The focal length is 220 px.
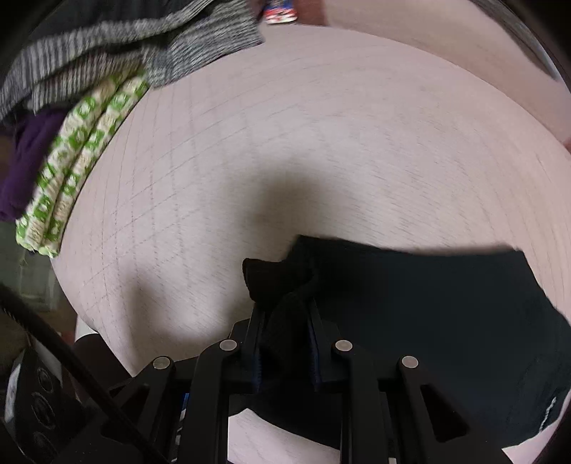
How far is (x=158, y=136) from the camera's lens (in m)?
0.26

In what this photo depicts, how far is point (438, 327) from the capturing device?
0.13 meters

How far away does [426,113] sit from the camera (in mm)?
190

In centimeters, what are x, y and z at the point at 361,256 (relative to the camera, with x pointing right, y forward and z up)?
(6.2, 15.9, -0.9)

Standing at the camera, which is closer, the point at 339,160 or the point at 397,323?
the point at 397,323

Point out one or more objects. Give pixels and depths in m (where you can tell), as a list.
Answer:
- green-and-white patterned cloth [79,168]
- pale pink table [321,143]: 0.206 m
- purple garment [29,157]
- pants [428,314]: 0.137 m

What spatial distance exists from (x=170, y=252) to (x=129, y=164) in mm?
186

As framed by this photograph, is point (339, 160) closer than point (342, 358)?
No

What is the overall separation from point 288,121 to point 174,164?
5.88 inches

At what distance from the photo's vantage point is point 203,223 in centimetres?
21.1

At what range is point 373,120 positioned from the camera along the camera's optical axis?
201mm

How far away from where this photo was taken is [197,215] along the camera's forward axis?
0.704 feet

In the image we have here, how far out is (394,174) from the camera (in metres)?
0.18

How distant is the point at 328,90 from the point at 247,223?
0.20 meters

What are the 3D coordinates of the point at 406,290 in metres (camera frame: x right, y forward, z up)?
(0.097, 0.147, -0.035)

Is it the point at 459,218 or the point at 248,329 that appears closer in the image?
the point at 248,329

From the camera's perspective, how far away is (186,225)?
0.702 feet

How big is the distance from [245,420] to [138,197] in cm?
29.1
